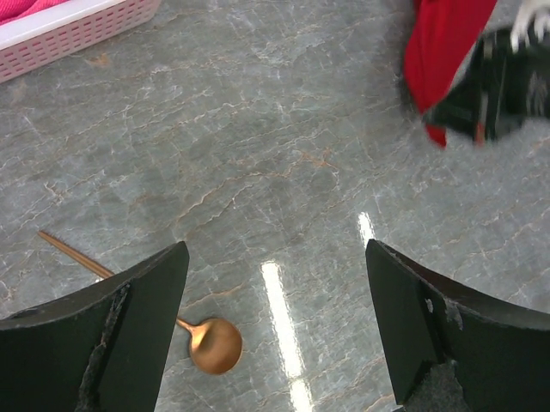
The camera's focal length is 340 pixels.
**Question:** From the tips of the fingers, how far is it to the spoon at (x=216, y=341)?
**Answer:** 20.1 centimetres

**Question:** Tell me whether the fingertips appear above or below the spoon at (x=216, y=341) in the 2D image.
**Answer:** Above

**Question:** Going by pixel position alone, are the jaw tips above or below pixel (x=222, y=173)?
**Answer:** Below

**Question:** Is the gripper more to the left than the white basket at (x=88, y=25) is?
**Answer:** No

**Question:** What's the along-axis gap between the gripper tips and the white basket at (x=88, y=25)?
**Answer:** 21.6 centimetres

